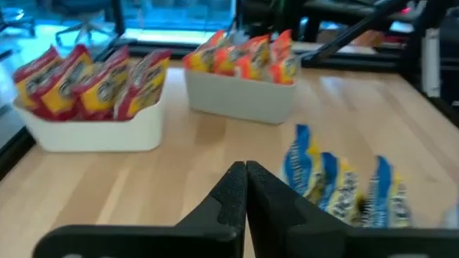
1. What's the red Maruchan packet located at x=138, y=96's width, in centimetres? Round it.
4 cm
2. How far is the red Maruchan packet located at x=138, y=96 from me, looking through this camera, in centimetres? Round it.
35 cm
